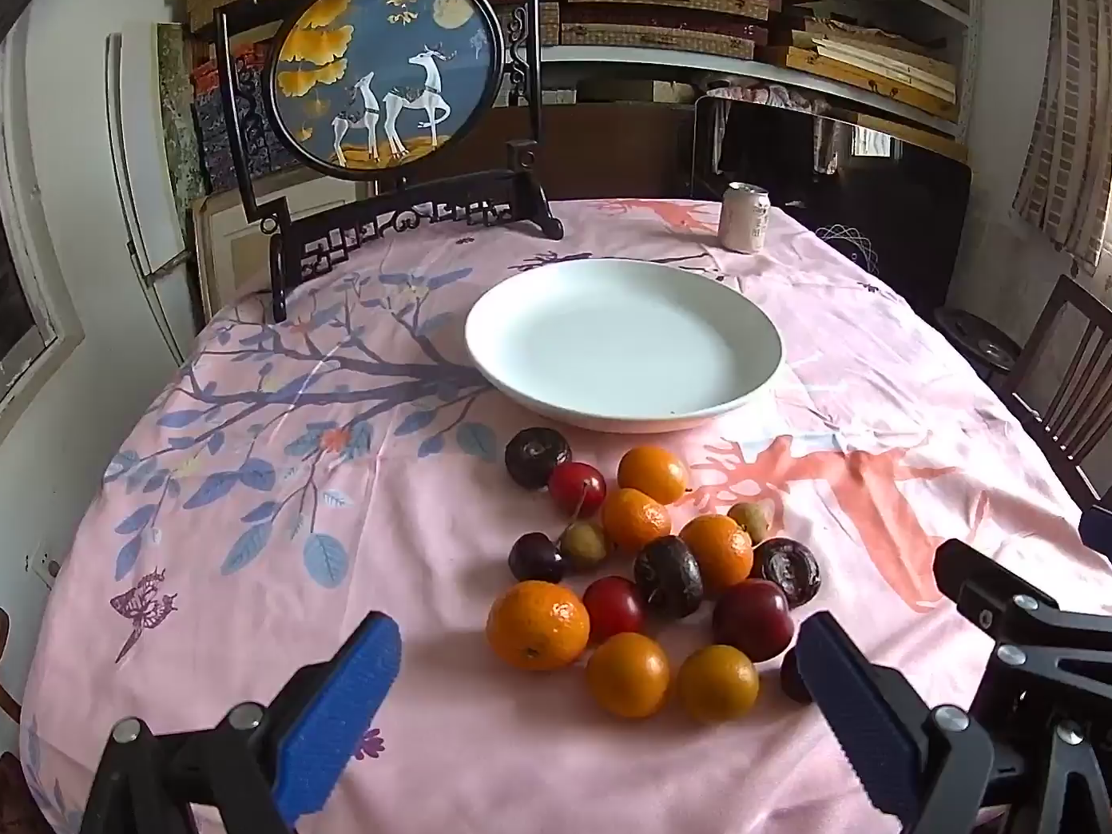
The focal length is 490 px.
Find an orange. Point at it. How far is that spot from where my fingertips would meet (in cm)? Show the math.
Where the fingertips would meet: at (596, 602), depth ~ 13.1 cm
Orange: at (537, 625), depth ~ 19.6 cm
Forward = object depth - fingertip depth = 19.6 - 13.1 = 6.5 cm
Right of the fingertips ~ -2.5 cm
Down from the fingertips ~ 2.8 cm
Distance = sqrt(forward**2 + right**2 + down**2) = sqrt(6.5**2 + (-2.5)**2 + 2.8**2) = 7.5 cm
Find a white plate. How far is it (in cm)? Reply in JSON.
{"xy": [594, 343], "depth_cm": 40.1}
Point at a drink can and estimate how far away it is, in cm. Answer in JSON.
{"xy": [745, 207], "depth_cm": 54.7}
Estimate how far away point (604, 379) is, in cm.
36.6
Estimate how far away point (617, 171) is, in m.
1.134
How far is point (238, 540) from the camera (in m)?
0.257
